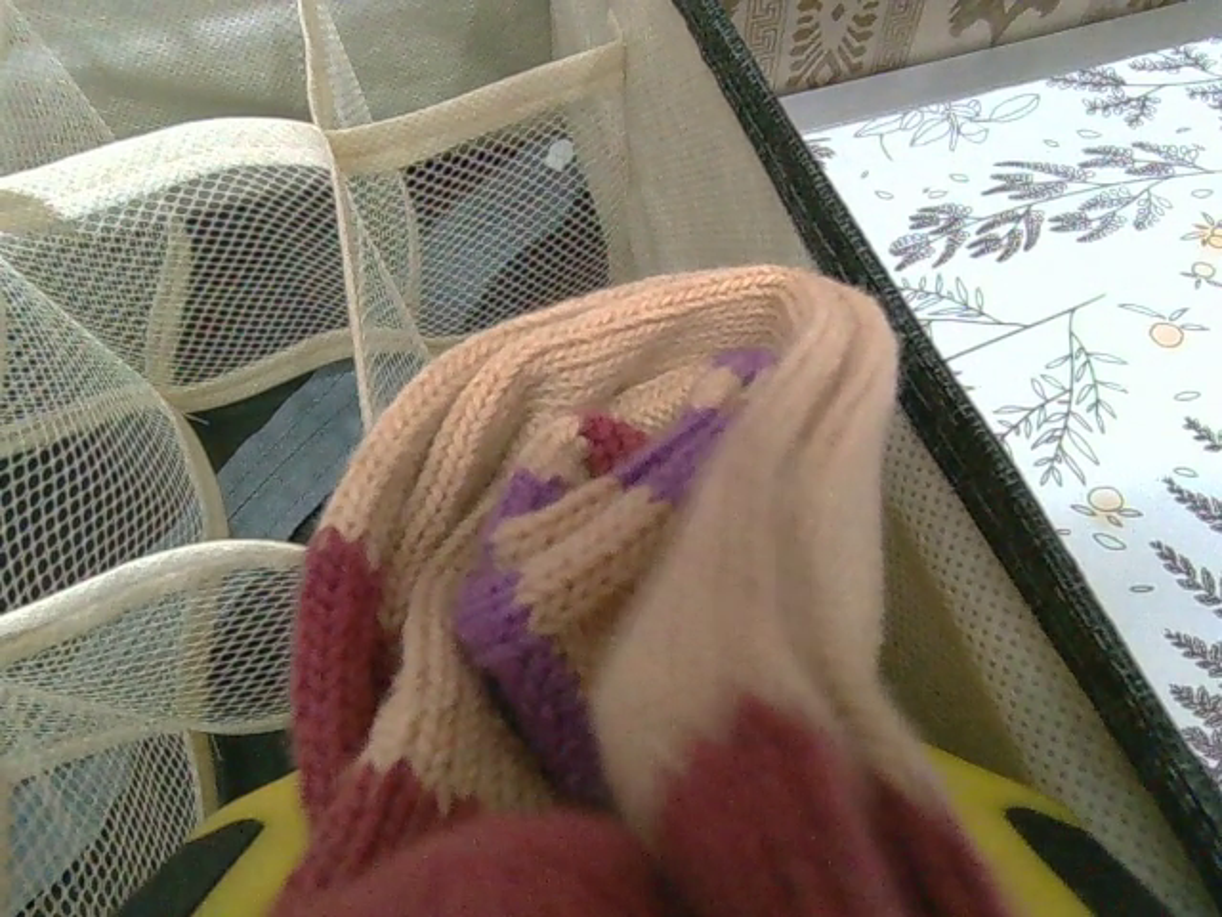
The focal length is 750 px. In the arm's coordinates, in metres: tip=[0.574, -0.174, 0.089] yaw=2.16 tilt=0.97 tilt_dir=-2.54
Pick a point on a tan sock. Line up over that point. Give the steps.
Tan sock: at (632, 574)
Spot straight below the gripper: (631, 732)
Gap right in the image ≈ 0.001 m
Gap up in the image ≈ 0.010 m
Image right, in the arm's axes = (cos(yaw), sin(yaw)) = (cos(2.16), sin(2.16)) = (-0.556, 0.831)
Image up, in the arm's axes = (-sin(yaw), cos(yaw)) = (-0.831, -0.556)
Move = gap right * image right + gap up * image up = 0.001 * (-0.556, 0.831) + 0.010 * (-0.831, -0.556) = (-0.009, -0.005) m
New position = tip + move = (0.574, -0.174) + (-0.009, -0.005) = (0.565, -0.179) m
Distance to move = sqrt((-0.009)^2 + (-0.005)^2) = 0.010 m
Lined up before moving (within 0.02 m)? 0.010 < 0.02, so yes
